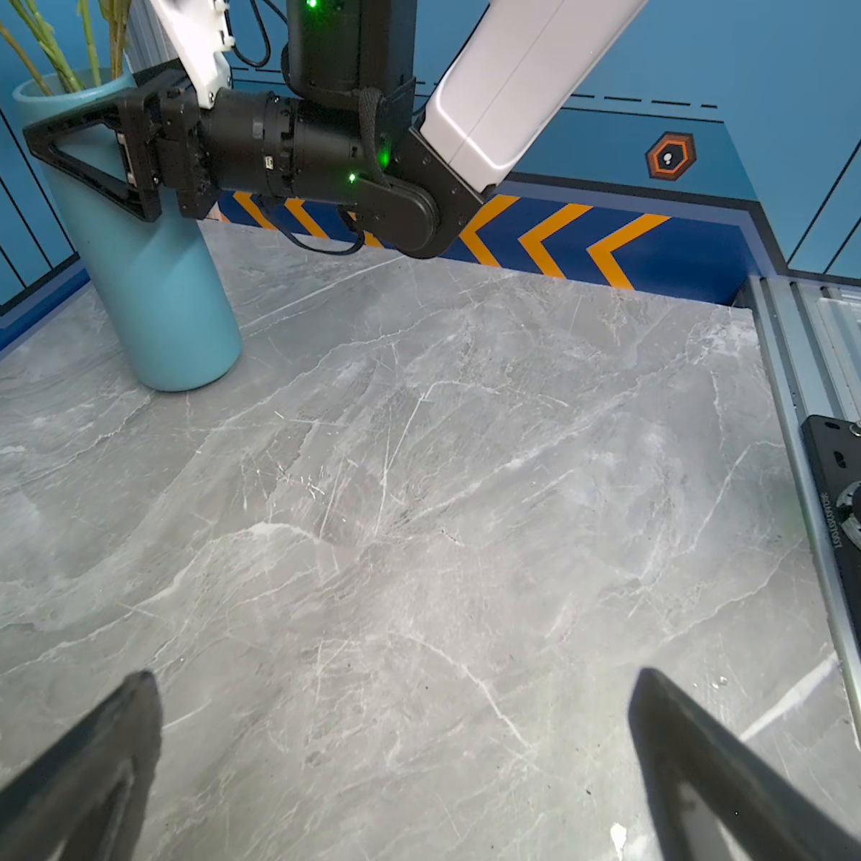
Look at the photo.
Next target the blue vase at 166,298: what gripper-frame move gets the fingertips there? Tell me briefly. 171 millimeters to the left, 1 millimeter up and 309 millimeters forward in the gripper frame.
